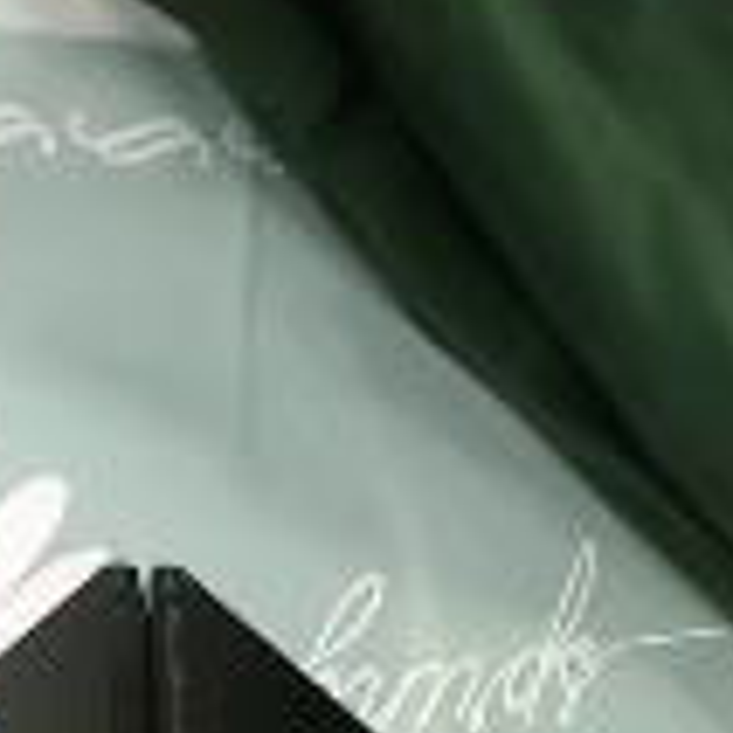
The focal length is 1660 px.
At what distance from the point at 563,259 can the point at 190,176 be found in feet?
0.275

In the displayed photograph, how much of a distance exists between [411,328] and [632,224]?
0.170 ft

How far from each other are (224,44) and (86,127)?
33 mm

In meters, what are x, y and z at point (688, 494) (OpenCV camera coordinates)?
(0.076, 0.031, 0.407)

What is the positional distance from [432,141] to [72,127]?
77 millimetres

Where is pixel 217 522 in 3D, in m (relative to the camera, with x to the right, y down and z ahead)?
(-0.030, 0.032, 0.340)

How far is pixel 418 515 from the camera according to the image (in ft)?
1.218

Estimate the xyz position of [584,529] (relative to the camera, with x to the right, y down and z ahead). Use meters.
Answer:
(0.051, 0.039, 0.402)

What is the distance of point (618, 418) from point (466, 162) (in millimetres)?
81

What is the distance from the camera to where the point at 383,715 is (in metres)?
0.371

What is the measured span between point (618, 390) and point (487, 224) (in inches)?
2.10

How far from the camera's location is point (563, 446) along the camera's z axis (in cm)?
39.4

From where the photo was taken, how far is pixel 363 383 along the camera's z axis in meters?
0.359

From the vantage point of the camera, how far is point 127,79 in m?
0.319

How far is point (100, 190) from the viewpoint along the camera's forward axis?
31.7 centimetres

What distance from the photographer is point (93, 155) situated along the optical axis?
0.316 m

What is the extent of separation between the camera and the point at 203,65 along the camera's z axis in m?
0.329

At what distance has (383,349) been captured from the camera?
0.362 m
